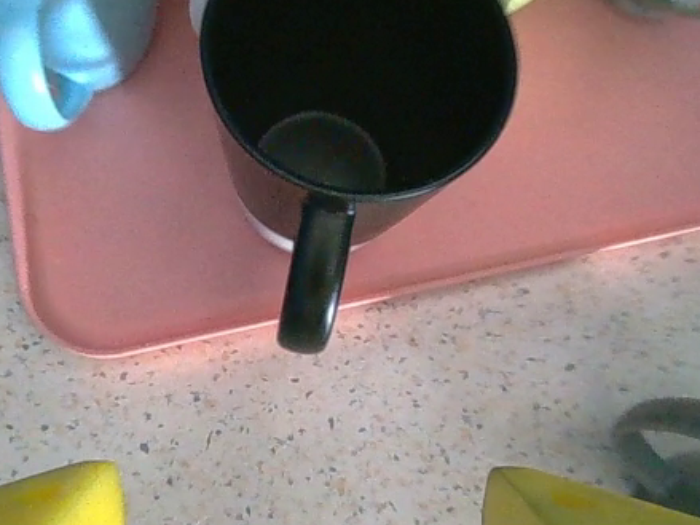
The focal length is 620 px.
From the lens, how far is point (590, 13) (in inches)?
12.26

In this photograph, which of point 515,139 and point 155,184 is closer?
point 155,184

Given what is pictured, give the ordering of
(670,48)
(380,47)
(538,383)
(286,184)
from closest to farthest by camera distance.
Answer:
1. (286,184)
2. (380,47)
3. (538,383)
4. (670,48)

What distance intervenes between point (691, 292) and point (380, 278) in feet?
0.46

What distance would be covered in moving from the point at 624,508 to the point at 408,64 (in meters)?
0.17

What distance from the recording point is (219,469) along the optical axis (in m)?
0.23

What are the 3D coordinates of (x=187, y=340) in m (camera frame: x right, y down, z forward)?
(-0.062, 0.030, 0.230)

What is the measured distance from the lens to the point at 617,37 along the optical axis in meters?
0.31

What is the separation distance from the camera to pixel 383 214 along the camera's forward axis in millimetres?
173

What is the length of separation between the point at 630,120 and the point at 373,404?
0.18 m

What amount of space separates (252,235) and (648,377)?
17.8 cm

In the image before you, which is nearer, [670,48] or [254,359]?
[254,359]

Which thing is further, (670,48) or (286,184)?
(670,48)

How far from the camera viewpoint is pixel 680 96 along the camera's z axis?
30.9cm

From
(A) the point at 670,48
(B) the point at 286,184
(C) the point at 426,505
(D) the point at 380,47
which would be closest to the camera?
(B) the point at 286,184

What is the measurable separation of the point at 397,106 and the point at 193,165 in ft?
0.29

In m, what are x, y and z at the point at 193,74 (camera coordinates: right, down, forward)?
(-0.069, -0.082, 0.267)

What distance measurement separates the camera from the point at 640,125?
0.30 metres

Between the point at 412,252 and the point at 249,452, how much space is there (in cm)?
10.5

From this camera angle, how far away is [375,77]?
0.23 meters

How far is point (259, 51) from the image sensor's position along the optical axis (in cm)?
20.5

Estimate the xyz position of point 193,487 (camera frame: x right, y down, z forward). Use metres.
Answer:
(-0.059, 0.085, 0.230)

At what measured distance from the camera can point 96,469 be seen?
0.268ft
